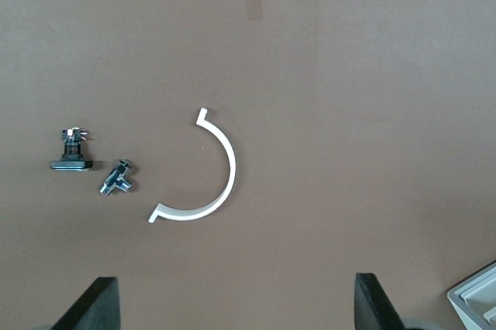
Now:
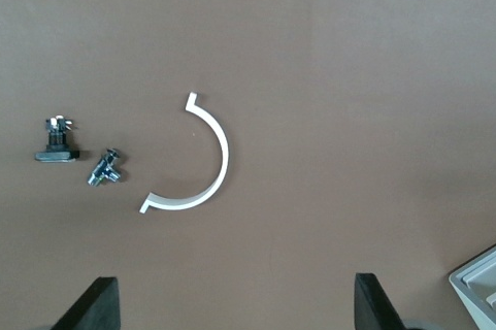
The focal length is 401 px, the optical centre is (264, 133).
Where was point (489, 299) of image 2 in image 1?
[486, 315]
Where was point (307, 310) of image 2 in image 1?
[308, 323]
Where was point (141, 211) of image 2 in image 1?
[150, 221]
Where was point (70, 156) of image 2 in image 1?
[84, 165]
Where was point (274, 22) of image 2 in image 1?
[283, 43]
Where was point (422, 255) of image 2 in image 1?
[421, 270]
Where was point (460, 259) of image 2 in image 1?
[458, 276]
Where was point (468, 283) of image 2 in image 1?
[466, 299]
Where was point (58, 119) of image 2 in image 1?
[74, 130]
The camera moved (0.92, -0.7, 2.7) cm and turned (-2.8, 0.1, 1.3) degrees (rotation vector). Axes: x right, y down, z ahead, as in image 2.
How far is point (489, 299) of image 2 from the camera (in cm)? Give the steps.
In image 1: (486, 315)
Lens distortion: small
Without the rotation = (486, 315) rotated by (2.8, -0.1, -1.3) degrees = (484, 287)
Shift in y = 287 - 299 = -12 px
Pixels from centre = 287 - 133 = 154 px
Depth = (focal length · move down - pixels from centre · move ahead) / shift = (401 · (-0.7) - 154 · 2.7) / (-12) = (-280.7 - 415.8) / (-12) = -696.5 / (-12) = 58.0 cm
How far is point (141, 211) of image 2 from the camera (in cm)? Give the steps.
In image 1: (150, 221)
Lens distortion: small
Without the rotation = (150, 221) rotated by (2.8, -0.1, -1.3) degrees = (152, 203)
Shift in x = 152 - 141 = 11 px
Pixels from centre = 152 - 264 = -112 px
Depth = (focal length · move right - pixels from centre · move ahead) / shift = (401 · 0.92 - (-112) · 2.7) / 11 = (368.92 - (-302.4)) / 11 = 671.32 / 11 = 61.0 cm
